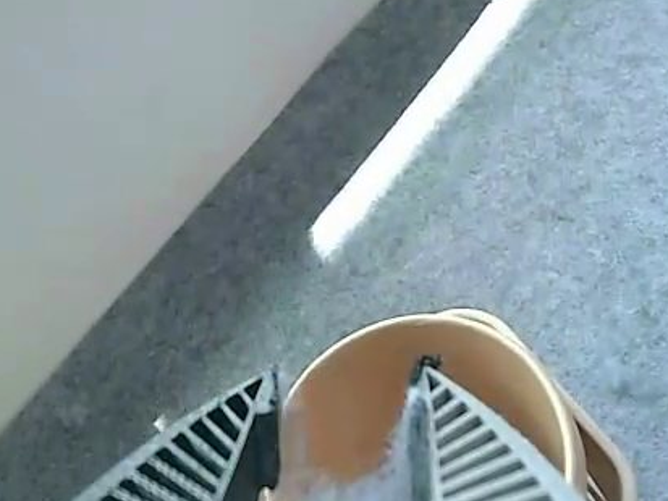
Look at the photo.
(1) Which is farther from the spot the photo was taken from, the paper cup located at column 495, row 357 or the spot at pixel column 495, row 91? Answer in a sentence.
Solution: Given the paper cup located at column 495, row 357 and the spot at pixel column 495, row 91, the farther one from the lens is the spot at pixel column 495, row 91.
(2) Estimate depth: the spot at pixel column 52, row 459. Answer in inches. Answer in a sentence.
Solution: Looking through the camera, the spot at pixel column 52, row 459 is about 16.5 inches away.
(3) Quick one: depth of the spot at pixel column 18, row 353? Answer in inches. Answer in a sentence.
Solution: The spot at pixel column 18, row 353 sits 17.1 inches from the camera.
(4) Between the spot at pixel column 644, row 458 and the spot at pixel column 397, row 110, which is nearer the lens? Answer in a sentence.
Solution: Of the spot at pixel column 644, row 458 and the spot at pixel column 397, row 110, the one nearer the lens is the spot at pixel column 644, row 458.
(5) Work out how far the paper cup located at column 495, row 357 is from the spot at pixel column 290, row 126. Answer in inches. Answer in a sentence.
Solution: The straight-line distance between the paper cup located at column 495, row 357 and the spot at pixel column 290, row 126 is 14.8 inches.
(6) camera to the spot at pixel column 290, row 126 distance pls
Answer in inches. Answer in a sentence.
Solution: Looking through the camera, the spot at pixel column 290, row 126 is about 20.7 inches away.
